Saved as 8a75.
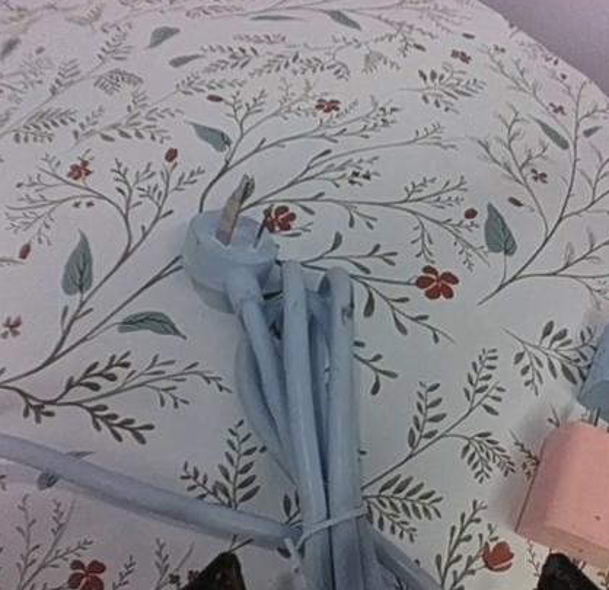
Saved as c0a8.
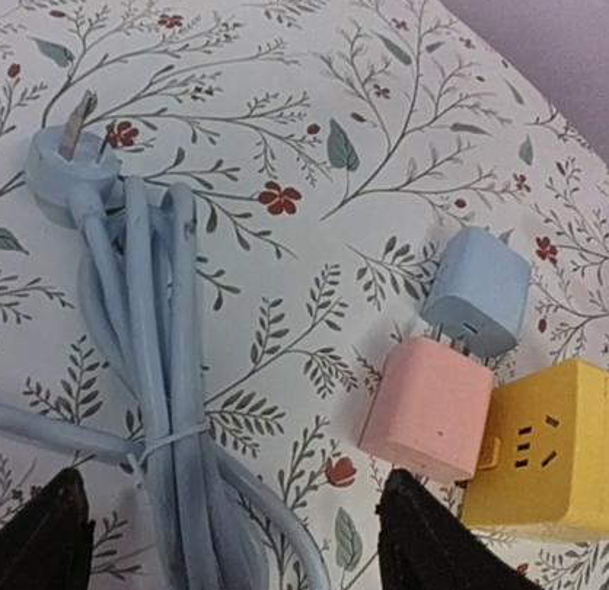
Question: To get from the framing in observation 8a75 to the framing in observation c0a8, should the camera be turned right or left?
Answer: right

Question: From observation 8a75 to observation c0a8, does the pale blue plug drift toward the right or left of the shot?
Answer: left

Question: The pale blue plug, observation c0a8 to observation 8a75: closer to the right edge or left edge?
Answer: right edge

